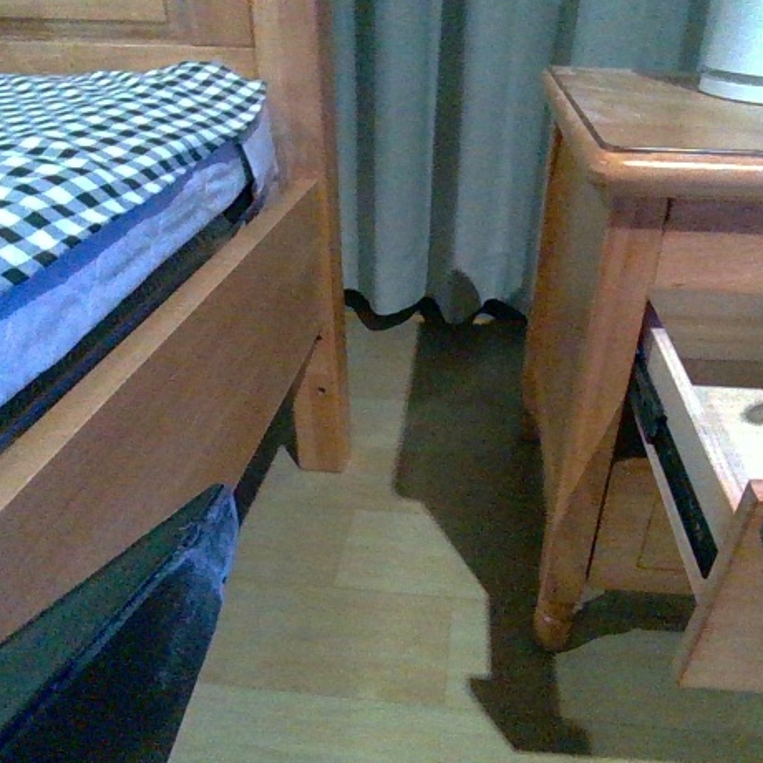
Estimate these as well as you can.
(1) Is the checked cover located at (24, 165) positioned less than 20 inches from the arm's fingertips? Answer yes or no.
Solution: yes
